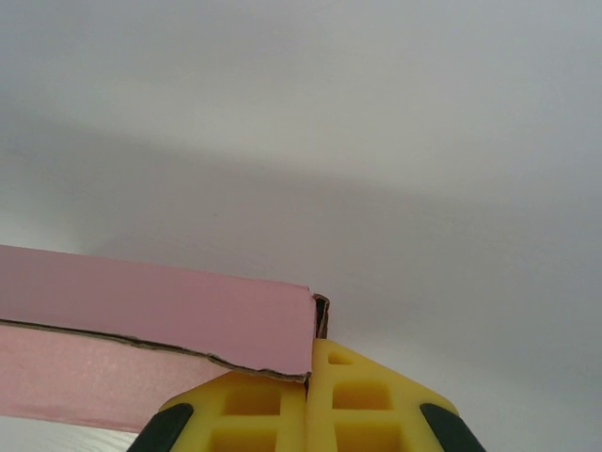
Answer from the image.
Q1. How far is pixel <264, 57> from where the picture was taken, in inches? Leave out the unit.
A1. 9.6

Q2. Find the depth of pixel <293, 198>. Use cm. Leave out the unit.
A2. 21.7

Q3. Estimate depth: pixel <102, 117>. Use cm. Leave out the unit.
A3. 24.7

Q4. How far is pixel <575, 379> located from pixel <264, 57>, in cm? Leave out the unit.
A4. 25.3

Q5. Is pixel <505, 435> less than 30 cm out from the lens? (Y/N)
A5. Y.

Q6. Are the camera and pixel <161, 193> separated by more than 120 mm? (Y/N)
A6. Y.

